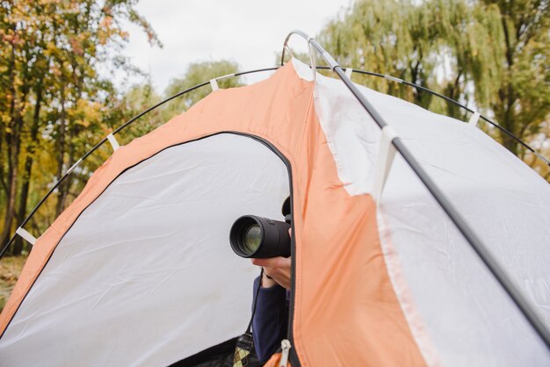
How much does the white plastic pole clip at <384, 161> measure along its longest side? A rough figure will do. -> 0.14 metres
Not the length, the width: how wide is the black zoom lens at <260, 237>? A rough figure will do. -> 0.09 metres
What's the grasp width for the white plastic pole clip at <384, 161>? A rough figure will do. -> 0.03 metres
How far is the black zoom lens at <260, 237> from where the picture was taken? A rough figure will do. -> 0.98 metres
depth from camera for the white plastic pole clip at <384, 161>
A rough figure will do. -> 0.83 metres
